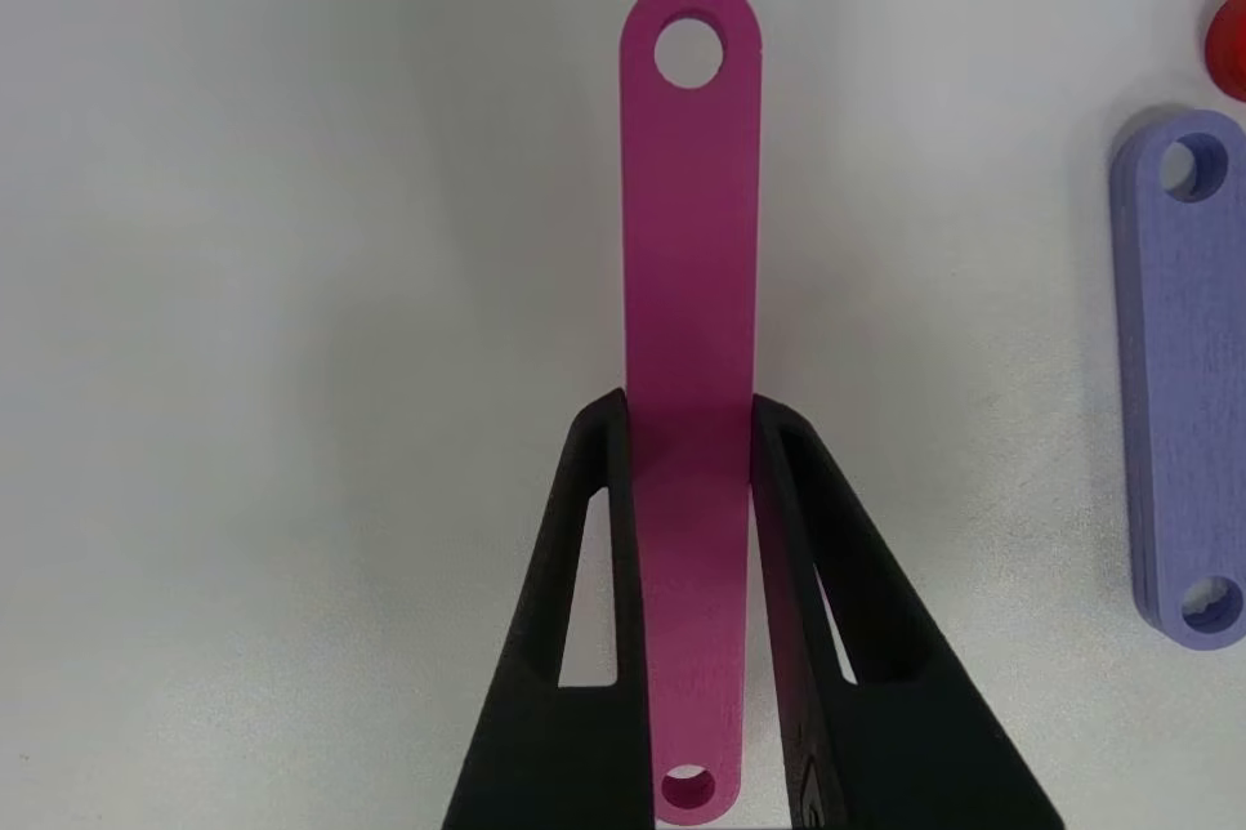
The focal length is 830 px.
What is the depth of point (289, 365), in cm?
14.3
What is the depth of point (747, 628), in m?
0.14
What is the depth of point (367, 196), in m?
0.14
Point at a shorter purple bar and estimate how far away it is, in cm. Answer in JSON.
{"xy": [1184, 230], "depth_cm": 12.8}
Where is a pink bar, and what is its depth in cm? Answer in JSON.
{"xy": [686, 126], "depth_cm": 10.6}
